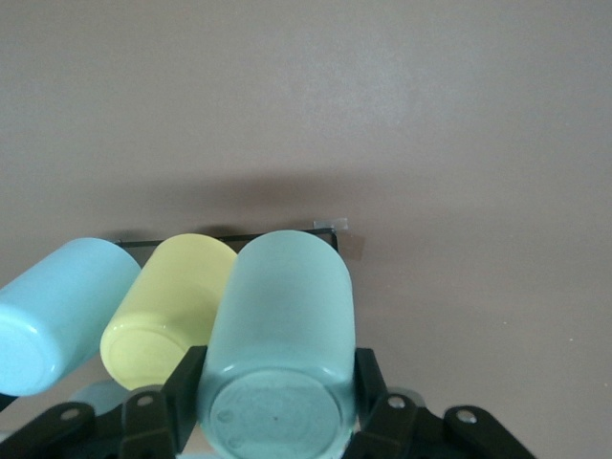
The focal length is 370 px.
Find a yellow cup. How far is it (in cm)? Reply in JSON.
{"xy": [164, 316], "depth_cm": 19.0}
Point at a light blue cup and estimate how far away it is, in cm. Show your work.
Pixel: (58, 306)
Edge pixels: (27, 271), (90, 356)
Span in the image = sqrt((90 - 27)**2 + (356 - 271)**2) = 106 px
Real span ~ 6.3 cm
Depth = focal length * real span / span in the image = 370 * 6.3 / 106 = 22.0 cm
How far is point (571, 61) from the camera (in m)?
0.30
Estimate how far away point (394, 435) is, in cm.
9.7
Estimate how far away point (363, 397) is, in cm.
12.2
